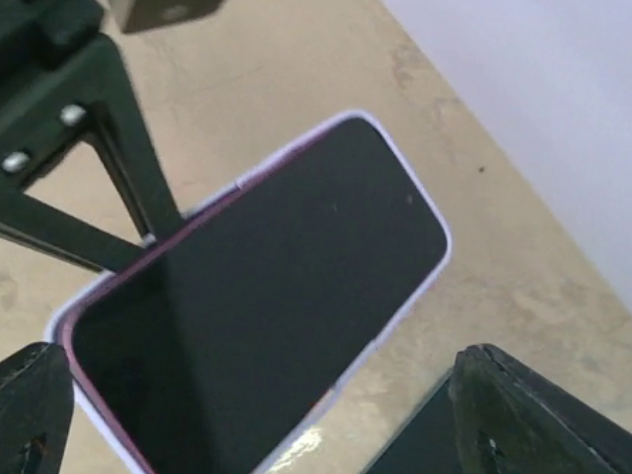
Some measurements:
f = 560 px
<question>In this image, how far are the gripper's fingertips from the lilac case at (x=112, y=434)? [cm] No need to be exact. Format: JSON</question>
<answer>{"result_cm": 8}</answer>
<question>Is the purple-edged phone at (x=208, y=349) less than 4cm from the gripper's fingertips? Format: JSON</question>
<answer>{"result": false}</answer>
